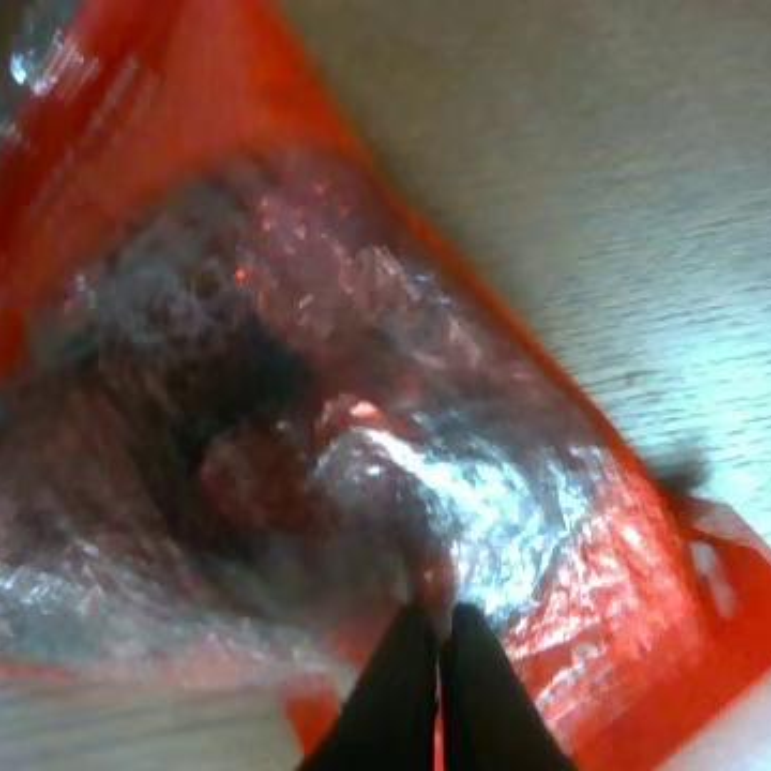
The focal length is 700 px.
To center the red crinkly plastic snack packet at [200, 429] on the gripper's axis, what sideways and vertical motion is required? Measure in inches. Leave out the unit. Use signs: + is right and down.
Answer: -1.5, -0.6
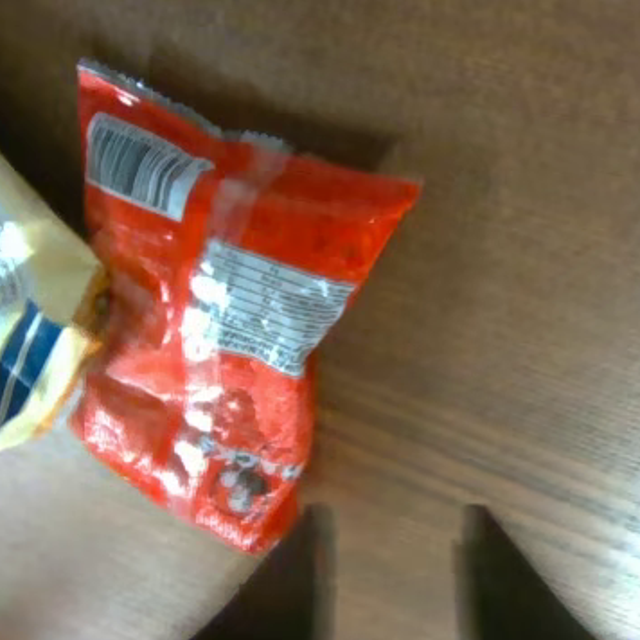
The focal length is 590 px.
To center the red crinkly plastic snack packet at [240, 229] on the gripper's axis, what sideways and vertical motion is required? Measure in inches. Leave out the unit. Use signs: + is right and down.
Answer: -1.6, -1.1
